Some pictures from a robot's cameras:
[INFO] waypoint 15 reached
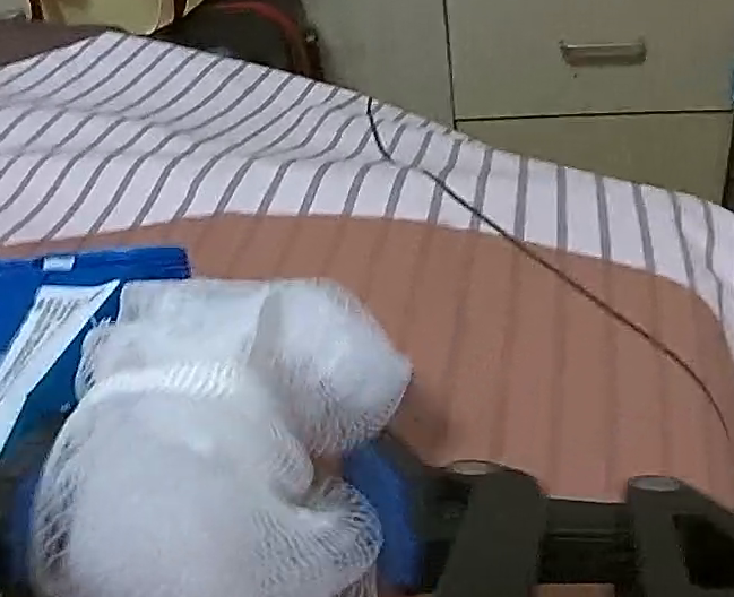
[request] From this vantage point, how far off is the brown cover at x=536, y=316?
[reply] 21.2 cm
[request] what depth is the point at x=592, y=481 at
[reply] 17.1 cm
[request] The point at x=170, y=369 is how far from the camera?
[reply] 11.7 cm
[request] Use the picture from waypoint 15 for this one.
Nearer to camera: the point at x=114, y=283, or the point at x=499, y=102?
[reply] the point at x=114, y=283
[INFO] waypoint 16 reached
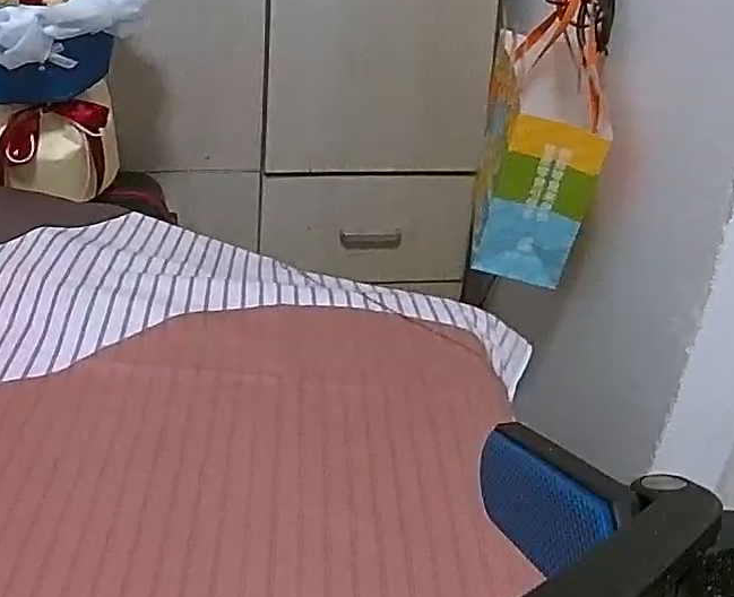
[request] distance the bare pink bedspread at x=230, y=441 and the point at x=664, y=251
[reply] 52.0 cm
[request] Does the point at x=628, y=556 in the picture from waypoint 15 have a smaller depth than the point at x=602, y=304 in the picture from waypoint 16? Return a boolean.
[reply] true
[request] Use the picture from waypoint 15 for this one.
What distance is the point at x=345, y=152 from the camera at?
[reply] 31.8 cm
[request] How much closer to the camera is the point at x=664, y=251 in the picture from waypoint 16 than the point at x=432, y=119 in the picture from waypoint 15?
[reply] 18.7 cm
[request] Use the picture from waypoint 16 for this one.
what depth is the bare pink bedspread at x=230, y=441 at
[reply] 44.7 cm
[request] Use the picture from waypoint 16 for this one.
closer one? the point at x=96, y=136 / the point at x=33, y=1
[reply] the point at x=33, y=1
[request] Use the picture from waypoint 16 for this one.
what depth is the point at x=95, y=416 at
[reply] 44.7 cm
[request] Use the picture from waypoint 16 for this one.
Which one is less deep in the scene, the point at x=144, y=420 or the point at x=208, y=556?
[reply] the point at x=208, y=556
